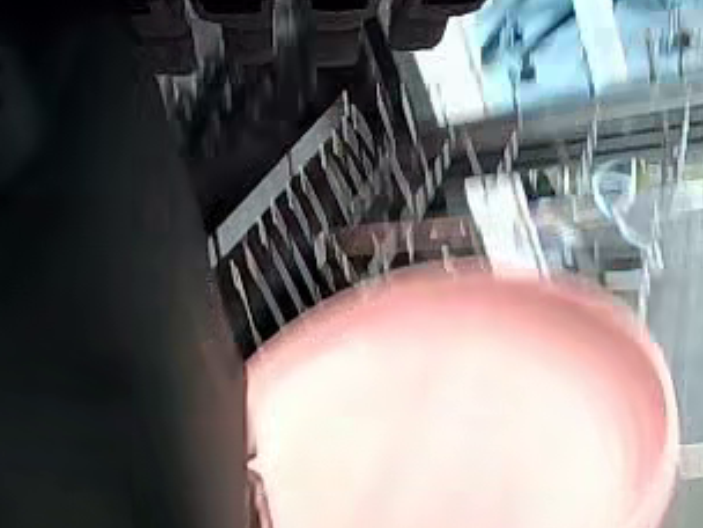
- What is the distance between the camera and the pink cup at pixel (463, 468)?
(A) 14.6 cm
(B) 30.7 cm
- B
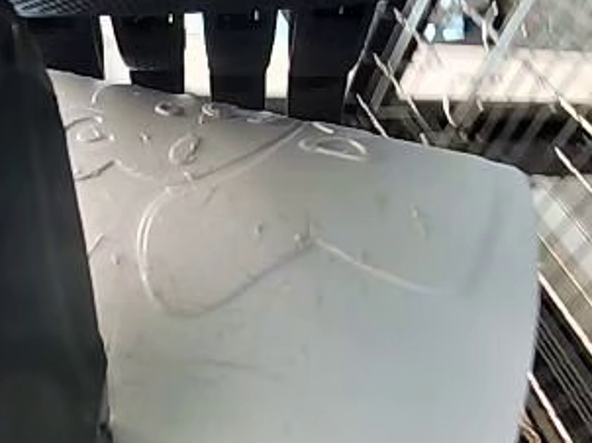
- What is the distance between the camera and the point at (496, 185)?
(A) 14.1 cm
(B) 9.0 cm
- B
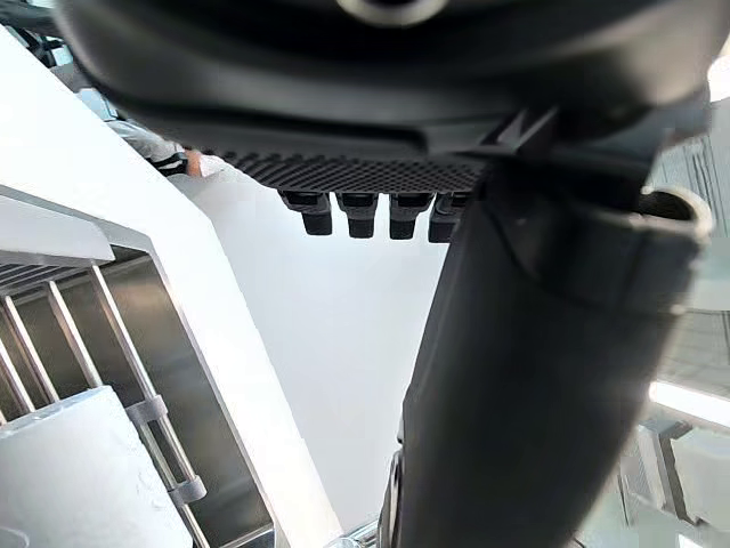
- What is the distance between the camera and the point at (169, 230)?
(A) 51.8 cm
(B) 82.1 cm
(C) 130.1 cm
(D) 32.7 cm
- A
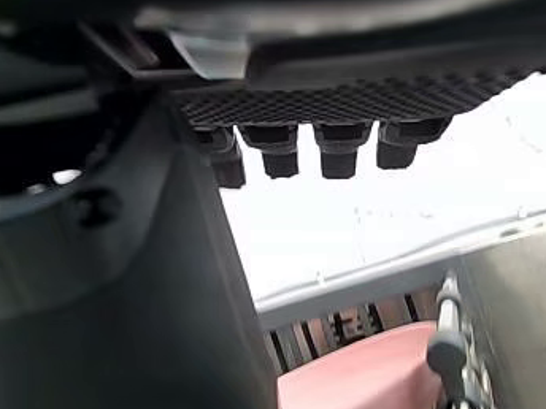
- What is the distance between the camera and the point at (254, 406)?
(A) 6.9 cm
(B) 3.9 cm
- A
